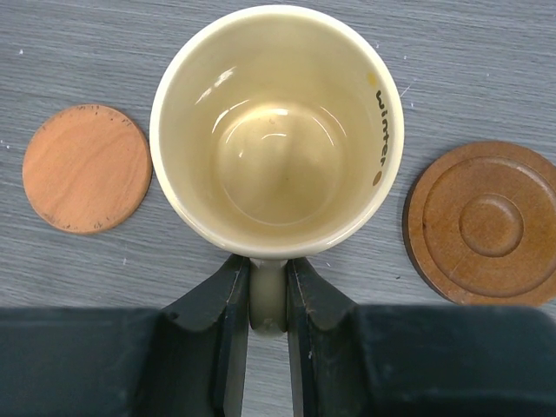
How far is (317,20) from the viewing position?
0.101m

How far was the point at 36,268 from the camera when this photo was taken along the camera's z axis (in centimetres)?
23.1

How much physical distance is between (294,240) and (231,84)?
0.202ft

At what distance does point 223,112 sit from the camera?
13.1 cm

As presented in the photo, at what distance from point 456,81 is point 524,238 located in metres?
0.114

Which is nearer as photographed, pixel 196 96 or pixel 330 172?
pixel 196 96

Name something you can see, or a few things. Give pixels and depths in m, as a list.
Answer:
- cream cup [275, 130]: 0.139 m

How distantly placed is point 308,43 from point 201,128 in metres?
0.047

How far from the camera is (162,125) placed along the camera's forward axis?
103 mm

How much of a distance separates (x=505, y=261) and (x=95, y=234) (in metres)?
0.268

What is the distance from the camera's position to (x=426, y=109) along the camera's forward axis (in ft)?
0.765

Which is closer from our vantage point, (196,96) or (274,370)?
(196,96)

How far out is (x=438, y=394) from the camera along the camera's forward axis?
0.030 m

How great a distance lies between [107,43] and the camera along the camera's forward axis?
0.247 m

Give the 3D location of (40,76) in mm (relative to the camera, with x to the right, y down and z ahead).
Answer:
(-170, -99, 246)

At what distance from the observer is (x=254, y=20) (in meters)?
0.102

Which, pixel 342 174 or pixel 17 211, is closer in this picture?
pixel 342 174

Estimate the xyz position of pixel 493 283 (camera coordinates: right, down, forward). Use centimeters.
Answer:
(13.7, 4.4, 21.0)
